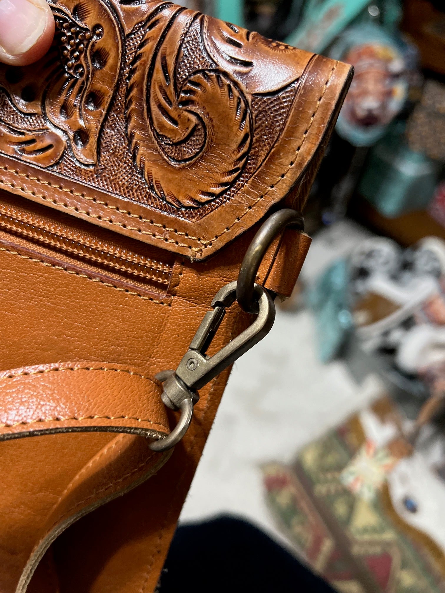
> I'd like the distance from the camera to the brass swivel clasp at (210, 324). Measure in cm.
12.9cm
> depth from camera for the leather strap loop at (284, 262)
Measure in cm.
13.1cm
